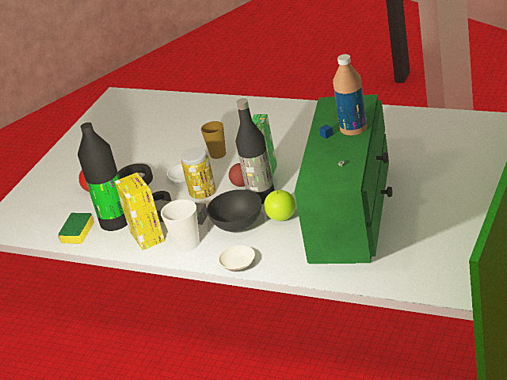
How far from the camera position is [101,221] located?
2838 millimetres

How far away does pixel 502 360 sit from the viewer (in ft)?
8.595

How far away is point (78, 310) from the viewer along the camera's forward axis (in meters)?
4.100

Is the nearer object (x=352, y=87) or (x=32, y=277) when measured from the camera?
(x=352, y=87)

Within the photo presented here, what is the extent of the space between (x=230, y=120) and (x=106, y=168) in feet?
1.931

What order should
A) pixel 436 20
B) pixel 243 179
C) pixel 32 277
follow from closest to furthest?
pixel 243 179, pixel 436 20, pixel 32 277

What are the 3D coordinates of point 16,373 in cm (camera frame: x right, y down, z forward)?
(-87.1, 67.3, 386.6)

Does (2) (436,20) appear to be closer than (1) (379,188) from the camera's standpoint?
No

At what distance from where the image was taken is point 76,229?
282.3 centimetres

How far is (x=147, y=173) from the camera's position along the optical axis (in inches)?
118.33

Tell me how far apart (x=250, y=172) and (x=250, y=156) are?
0.053m

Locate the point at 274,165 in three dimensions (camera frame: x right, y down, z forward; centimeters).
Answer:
(5.9, -6.7, 294.2)

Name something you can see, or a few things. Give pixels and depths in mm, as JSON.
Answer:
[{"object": "bottle", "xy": [349, 98], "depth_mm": 2564}, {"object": "cup", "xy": [181, 224], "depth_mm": 2649}]

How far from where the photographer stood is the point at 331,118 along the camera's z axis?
2.707 m

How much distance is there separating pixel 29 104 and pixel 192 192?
2811mm

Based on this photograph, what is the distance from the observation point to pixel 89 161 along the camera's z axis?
2717 millimetres

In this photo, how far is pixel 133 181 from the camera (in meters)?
2.714

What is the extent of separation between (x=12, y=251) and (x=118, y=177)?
0.375 meters
